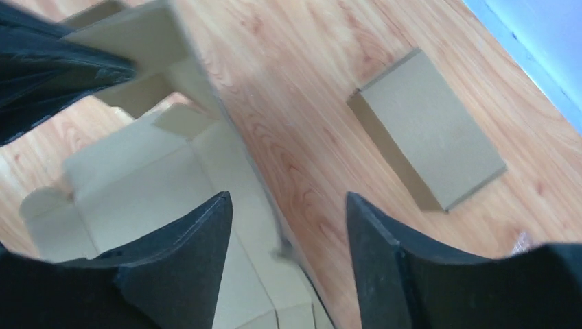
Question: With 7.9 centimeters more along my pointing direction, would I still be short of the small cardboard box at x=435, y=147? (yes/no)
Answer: yes

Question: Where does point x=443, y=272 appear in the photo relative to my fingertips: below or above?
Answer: below

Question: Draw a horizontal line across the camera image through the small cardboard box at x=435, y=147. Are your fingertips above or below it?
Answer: below

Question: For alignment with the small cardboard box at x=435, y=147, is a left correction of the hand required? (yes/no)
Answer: no

